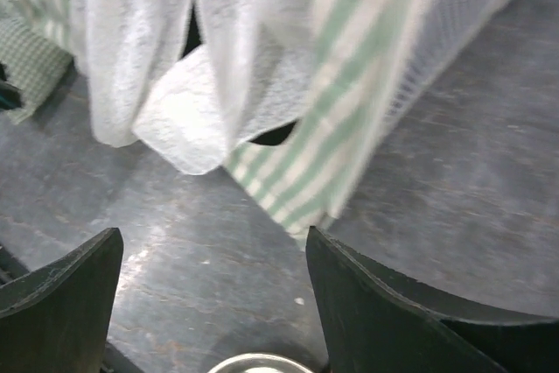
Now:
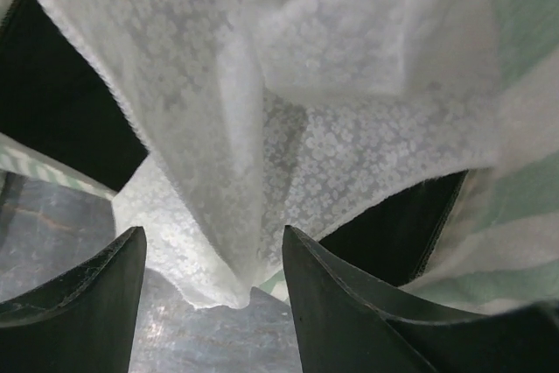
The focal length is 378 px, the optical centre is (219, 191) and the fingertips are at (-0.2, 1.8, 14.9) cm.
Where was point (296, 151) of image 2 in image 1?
[273, 74]
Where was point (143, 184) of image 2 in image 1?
[182, 71]
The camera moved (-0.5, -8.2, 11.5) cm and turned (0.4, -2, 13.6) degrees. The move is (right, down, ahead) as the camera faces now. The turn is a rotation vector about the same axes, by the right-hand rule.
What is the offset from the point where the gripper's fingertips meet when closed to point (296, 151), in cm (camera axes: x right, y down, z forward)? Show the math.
Match in image 1: (273, 74)
Lens distortion: small
Without the rotation = (273, 74) rotated by (-0.4, 2, -13.6) degrees = (257, 65)
Shift in y = 65 − 151 = -86 px
Pixels from centre = 65 − 191 = -126 px
Depth = (focal length × move down − pixels from centre × move ahead) / shift = (378 × (-8.2) − (-126) × 11.5) / (-86) = (-3099.6 − (-1449)) / (-86) = -1650.6 / (-86) = 19.2 cm
Right of the camera = (x − centre x) × depth / focal length = (296 − 219) × 19.2 / 378 = 3.9 cm
Down from the camera = (y − centre y) × depth / focal length = (151 − 191) × 19.2 / 378 = -2.0 cm
Offset = (right, down, depth) − fingertips = (3.9, -2.0, 19.2) − (-0.2, 1.8, 14.9) = (4.1, -3.8, 4.3) cm
Between the fingers? no
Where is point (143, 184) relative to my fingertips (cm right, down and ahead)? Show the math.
Match in image 1: (182, 71)
Lens distortion: small
Without the rotation = (182, 71) rotated by (-0.4, 2, -13.6) degrees = (169, 85)
Shift in y = 85 − 184 = -99 px
Pixels from centre = 85 − 191 = -106 px
Depth = (focal length × move down − pixels from centre × move ahead) / shift = (378 × (-8.2) − (-106) × 11.5) / (-99) = (-3099.6 − (-1219)) / (-99) = -1880.6 / (-99) = 19.0 cm
Right of the camera = (x − centre x) × depth / focal length = (143 − 219) × 19.0 / 378 = -3.8 cm
Down from the camera = (y − centre y) × depth / focal length = (184 − 191) × 19.0 / 378 = -0.4 cm
Offset = (right, down, depth) − fingertips = (-3.8, -0.4, 19.0) − (-0.2, 1.8, 14.9) = (-3.6, -2.2, 4.1) cm
Between the fingers? no
